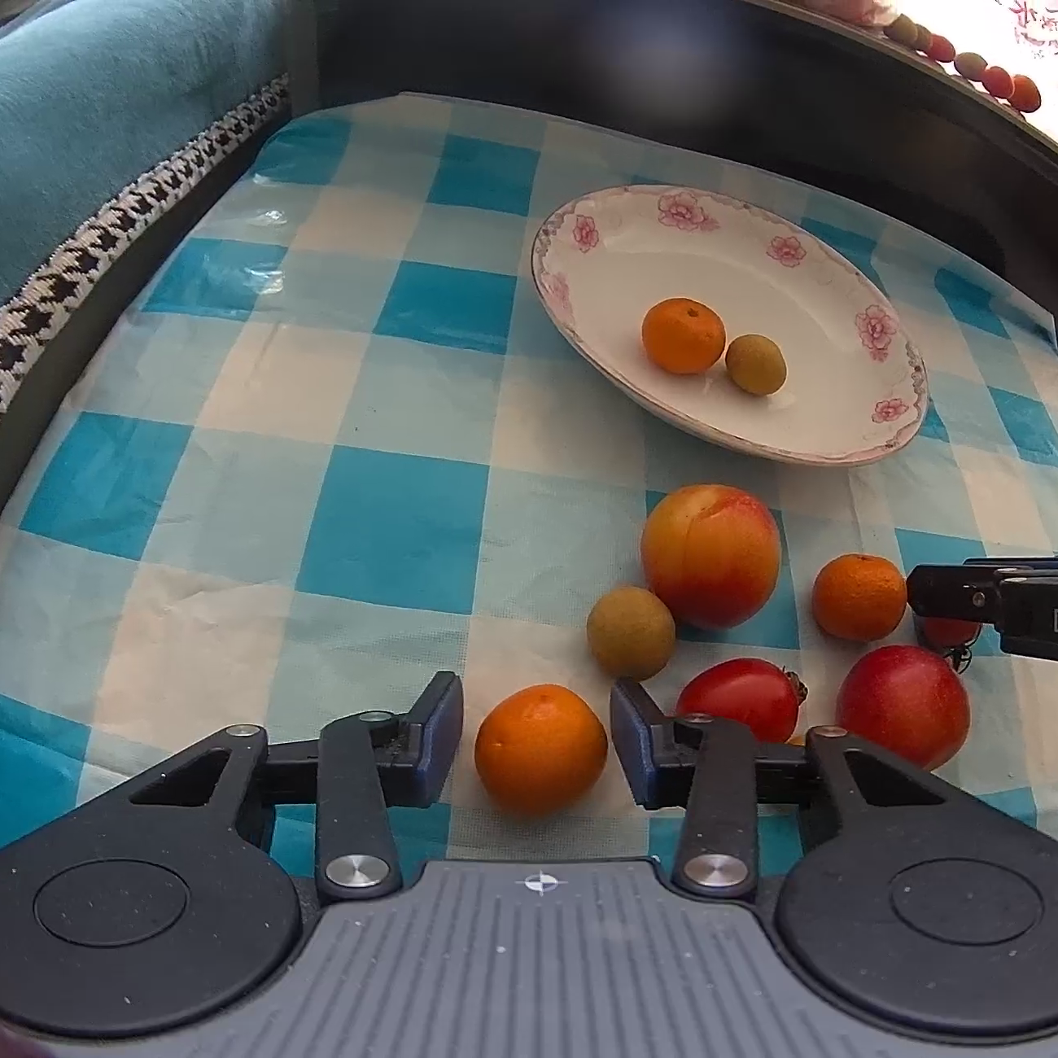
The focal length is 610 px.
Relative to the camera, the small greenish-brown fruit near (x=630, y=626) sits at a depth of 6.7 in.
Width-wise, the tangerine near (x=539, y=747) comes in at 1.2 in.
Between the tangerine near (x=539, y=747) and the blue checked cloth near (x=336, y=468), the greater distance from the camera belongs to the blue checked cloth.
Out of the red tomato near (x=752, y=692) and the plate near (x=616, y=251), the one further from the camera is the plate.
